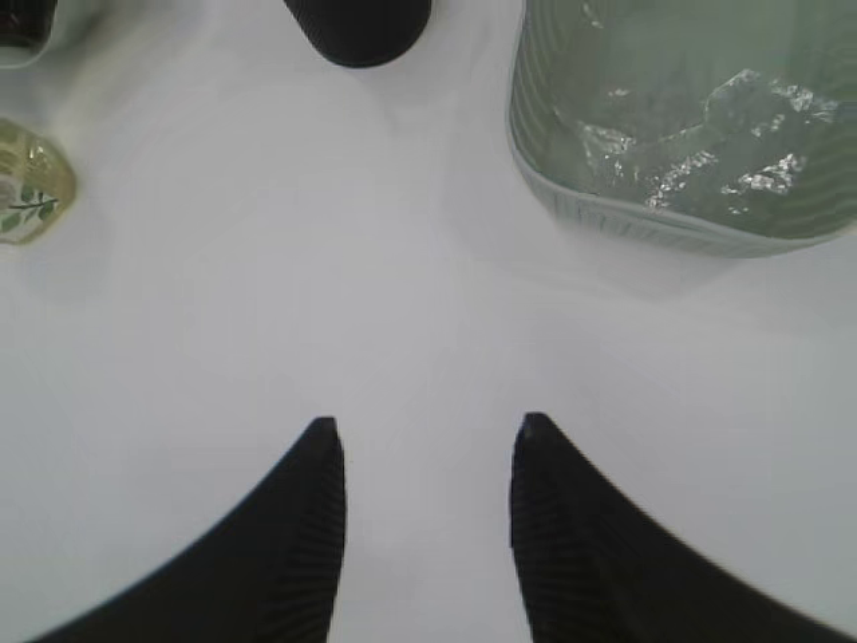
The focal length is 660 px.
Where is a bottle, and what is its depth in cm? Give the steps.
Position in the image: (26, 182)
Edges: (38, 134), (38, 236)
Span in pixels = 236 - 134 = 102 px
Physical span ≈ 6.0 cm
Depth = focal length * physical span / span in pixels = 660 * 6.0 / 102 = 38.8 cm
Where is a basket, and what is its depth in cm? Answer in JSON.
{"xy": [537, 174], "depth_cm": 26.0}
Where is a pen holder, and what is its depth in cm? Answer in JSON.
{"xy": [358, 28], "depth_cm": 33.8}
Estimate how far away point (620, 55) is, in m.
0.348
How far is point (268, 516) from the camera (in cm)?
8.4
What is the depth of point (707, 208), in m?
0.329
